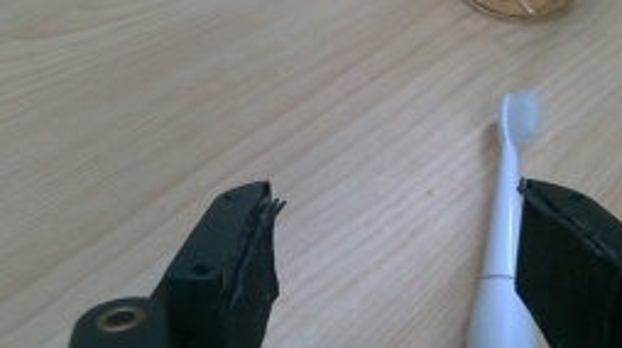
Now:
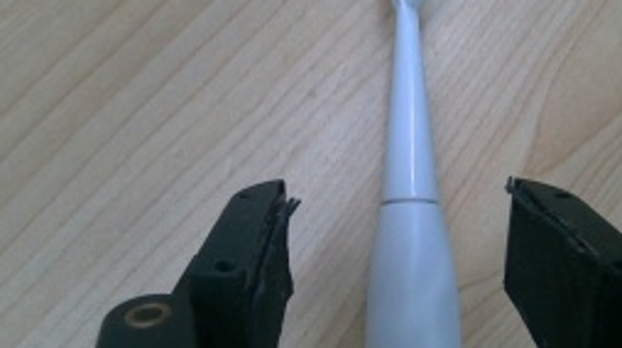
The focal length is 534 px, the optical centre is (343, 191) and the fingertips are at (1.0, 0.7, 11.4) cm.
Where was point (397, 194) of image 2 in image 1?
[494, 272]
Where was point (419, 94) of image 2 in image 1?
[514, 204]
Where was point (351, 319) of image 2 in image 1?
out of view
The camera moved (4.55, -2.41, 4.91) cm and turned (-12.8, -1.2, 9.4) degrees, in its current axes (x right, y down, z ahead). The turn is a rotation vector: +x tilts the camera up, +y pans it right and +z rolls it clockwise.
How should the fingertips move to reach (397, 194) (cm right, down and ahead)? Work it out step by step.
Match in image 1: (494, 272)
Lens distortion: small
With the camera's turn undone = (494, 272) rotated by (12.8, 1.2, -9.4) degrees = (507, 126)
Parallax in x = 507 - 397 = 110 px
Pixels from centre = 507 - 343 = 164 px
Depth = (focal length * move right - pixels from centre * move ahead) / parallax = (534 * 4.55 - 164 * 4.91) / 110 = (2429.7 - 805.24) / 110 = 1624.46 / 110 = 14.8 cm
Right of the camera = (x - centre x) * depth / focal length = (397 - 343) * 14.8 / 534 = 1.5 cm
Down from the camera = (y - centre y) * depth / focal length = (194 - 191) * 14.8 / 534 = 0.1 cm
Offset = (right, down, depth) - fingertips = (1.5, 0.1, 14.8) - (1.0, 0.7, 11.4) = (0.5, -0.6, 3.4) cm
Between the fingers? no
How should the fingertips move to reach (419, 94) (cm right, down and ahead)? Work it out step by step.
Match in image 1: (514, 204)
Lens distortion: small
With the camera's turn undone = (514, 204) rotated by (12.8, 1.2, -9.4) degrees = (521, 53)
Parallax in x = 521 - 419 = 102 px
Pixels from centre = 521 - 343 = 178 px
Depth = (focal length * move right - pixels from centre * move ahead) / parallax = (534 * 4.55 - 178 * 4.91) / 102 = (2429.7 - 873.98) / 102 = 1555.72 / 102 = 15.3 cm
Right of the camera = (x - centre x) * depth / focal length = (419 - 343) * 15.3 / 534 = 2.2 cm
Down from the camera = (y - centre y) * depth / focal length = (94 - 191) * 15.3 / 534 = -2.8 cm
Offset = (right, down, depth) - fingertips = (2.2, -2.8, 15.3) - (1.0, 0.7, 11.4) = (1.2, -3.5, 3.9) cm
Between the fingers? no
